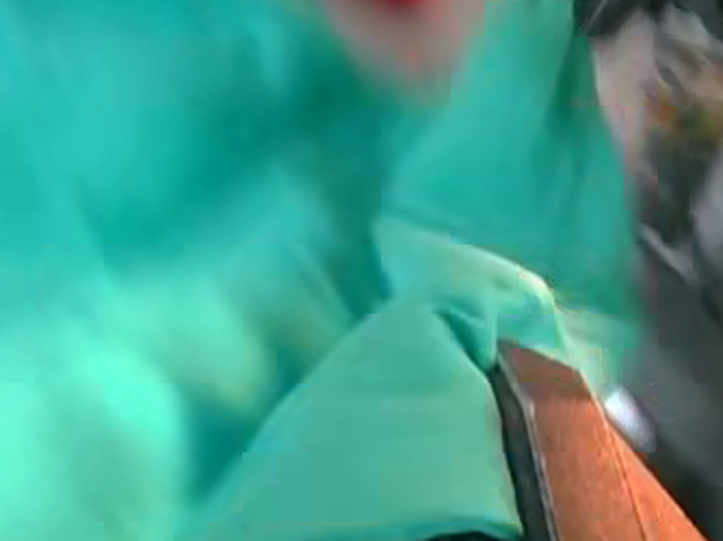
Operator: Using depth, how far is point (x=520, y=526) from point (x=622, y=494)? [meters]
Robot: 0.009 m or so.
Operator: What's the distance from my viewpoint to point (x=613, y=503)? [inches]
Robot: It's about 2.5 in away.
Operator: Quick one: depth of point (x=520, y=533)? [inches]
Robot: Maybe 2.4 in.
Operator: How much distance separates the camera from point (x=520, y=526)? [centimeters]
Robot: 6.2 cm from the camera.
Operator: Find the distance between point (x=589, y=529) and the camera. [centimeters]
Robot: Roughly 6.1 cm.
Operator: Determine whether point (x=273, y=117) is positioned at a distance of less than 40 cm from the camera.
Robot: yes
